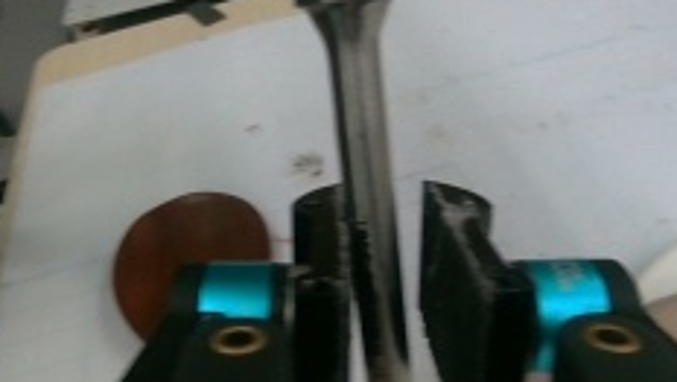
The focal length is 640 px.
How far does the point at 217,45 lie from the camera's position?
0.465 m

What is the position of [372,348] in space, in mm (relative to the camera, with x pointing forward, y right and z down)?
(84, 4, 21)

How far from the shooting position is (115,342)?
10.77 inches

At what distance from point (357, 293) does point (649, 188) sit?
25.7cm

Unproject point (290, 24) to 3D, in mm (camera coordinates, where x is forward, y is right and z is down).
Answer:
(472, -36, -122)

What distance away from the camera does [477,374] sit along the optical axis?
0.076 meters

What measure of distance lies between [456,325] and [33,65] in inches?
81.67

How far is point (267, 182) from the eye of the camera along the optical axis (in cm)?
34.1

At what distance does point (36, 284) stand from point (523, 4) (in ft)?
1.156

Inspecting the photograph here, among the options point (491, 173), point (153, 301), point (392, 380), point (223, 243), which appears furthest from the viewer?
point (491, 173)

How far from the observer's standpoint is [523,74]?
0.381 meters

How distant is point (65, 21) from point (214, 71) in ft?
5.532

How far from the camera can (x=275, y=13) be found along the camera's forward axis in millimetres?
525

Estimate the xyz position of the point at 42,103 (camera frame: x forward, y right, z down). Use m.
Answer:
(0.441, -0.208, -0.061)

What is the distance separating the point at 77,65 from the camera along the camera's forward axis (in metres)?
0.497

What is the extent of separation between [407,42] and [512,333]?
37.2cm

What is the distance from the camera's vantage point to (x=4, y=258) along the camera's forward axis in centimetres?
32.7

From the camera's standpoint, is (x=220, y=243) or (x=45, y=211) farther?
(x=45, y=211)

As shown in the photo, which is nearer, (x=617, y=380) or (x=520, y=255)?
(x=617, y=380)

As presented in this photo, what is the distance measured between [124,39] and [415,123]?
293mm

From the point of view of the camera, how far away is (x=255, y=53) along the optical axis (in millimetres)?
447

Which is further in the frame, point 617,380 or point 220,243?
point 220,243

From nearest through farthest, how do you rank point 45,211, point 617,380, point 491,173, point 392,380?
point 617,380
point 392,380
point 491,173
point 45,211
